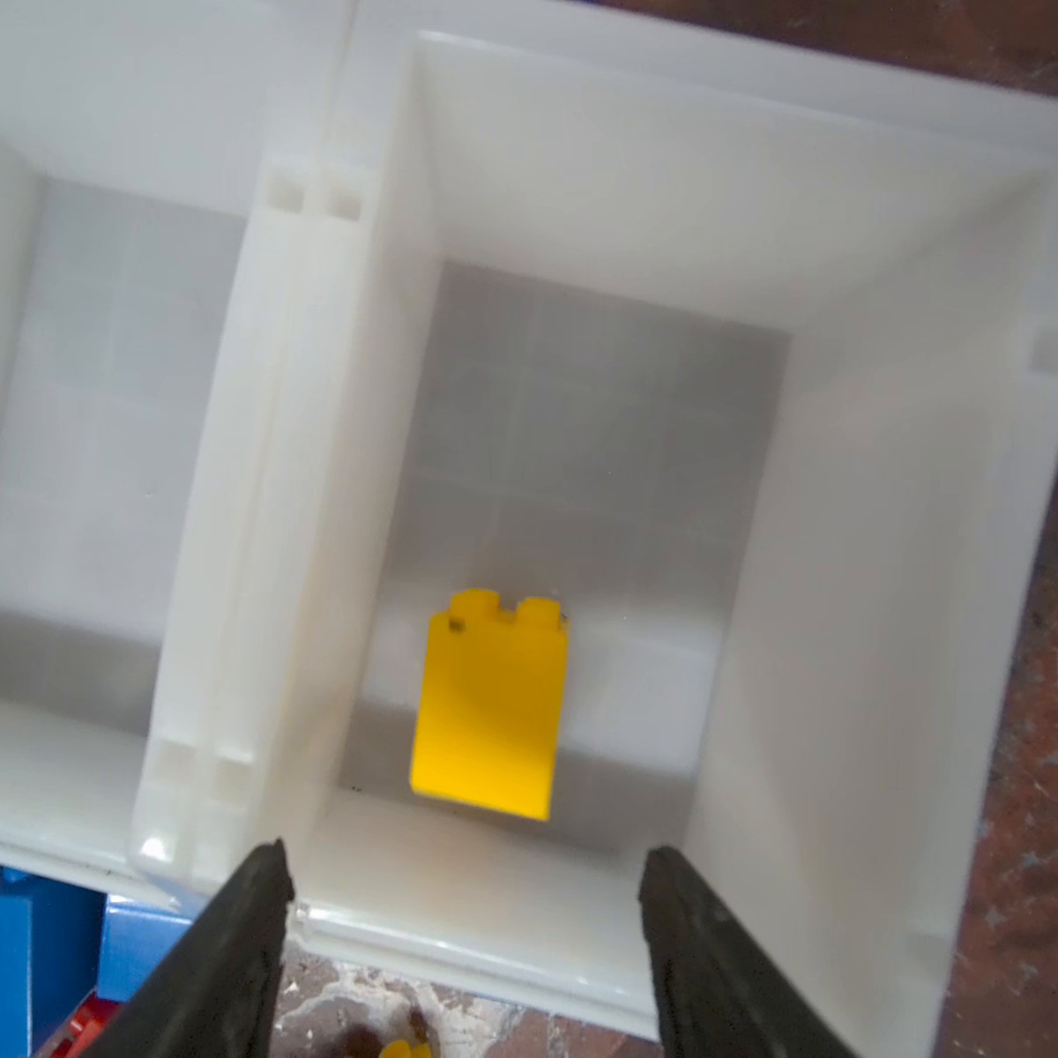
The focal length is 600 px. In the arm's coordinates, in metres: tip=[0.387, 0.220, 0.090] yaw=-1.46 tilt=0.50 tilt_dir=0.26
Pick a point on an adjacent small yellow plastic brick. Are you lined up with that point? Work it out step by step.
Adjacent small yellow plastic brick: at (488, 729)
Where the gripper would land: (466, 770)
Gap right in the picture ≈ 0.005 m
Gap up in the picture ≈ 0.009 m
Picture right, in the arm's axes = (cos(yaw), sin(yaw)) = (cos(-1.46), sin(-1.46)) = (0.111, -0.994)
Picture up, in the arm's axes = (-sin(yaw), cos(yaw)) = (0.994, 0.111)
Move = gap right × picture right + gap up × picture up = 0.005 × (0.111, -0.994) + 0.009 × (0.994, 0.111) = (0.010, -0.004) m
Target = tip + move = (0.387, 0.220) + (0.010, -0.004) = (0.397, 0.216) m
Length of the move = √(0.010² + (-0.004)²) = 0.011 m
Lined up (within 0.02 m)? 0.011 < 0.02, so yes
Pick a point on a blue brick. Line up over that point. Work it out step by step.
Blue brick: at (5, 927)
Where the gripper would land: (466, 770)
Gap right in the picture ≈ -0.120 m
Gap up in the picture ≈ -0.044 m
Picture right, in the arm's axes = (cos(yaw), sin(yaw)) = (cos(-1.46), sin(-1.46)) = (0.111, -0.994)
Picture up, in the arm's axes = (-sin(yaw), cos(yaw)) = (0.994, 0.111)
Move = gap right × picture right + gap up × picture up = -0.120 × (0.111, -0.994) + (-0.044) × (0.994, 0.111) = (-0.057, 0.114) m
Target = tip + move = (0.387, 0.220) + (-0.057, 0.114) = (0.330, 0.334) m
Length of the move = √((-0.057)² + 0.114²) = 0.127 m
Lined up before the move (within 0.02 m)? 0.127 ≥ 0.02, so no
